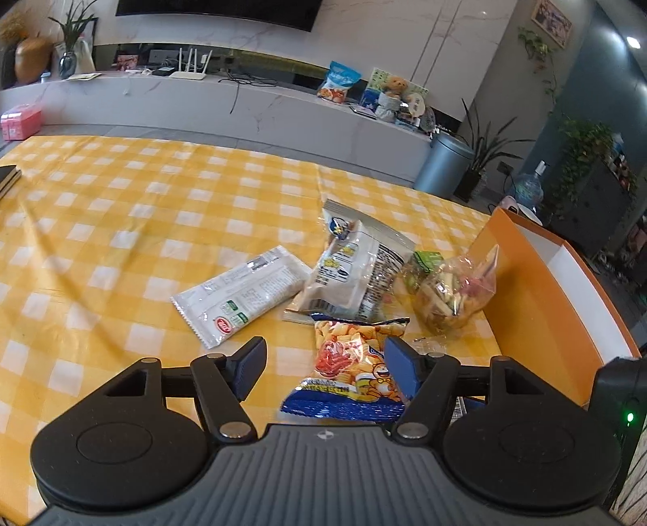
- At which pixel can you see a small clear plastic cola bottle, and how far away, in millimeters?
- I can't see the small clear plastic cola bottle here.
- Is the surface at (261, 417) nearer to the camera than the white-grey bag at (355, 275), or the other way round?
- The surface at (261, 417).
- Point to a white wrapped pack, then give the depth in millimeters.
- (242, 295), 255 mm
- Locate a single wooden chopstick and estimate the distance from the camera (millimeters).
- I can't answer that: there isn't a single wooden chopstick in the photo.
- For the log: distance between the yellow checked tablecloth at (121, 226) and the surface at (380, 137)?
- About 1547 mm.
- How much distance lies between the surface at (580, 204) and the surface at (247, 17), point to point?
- About 2854 mm.
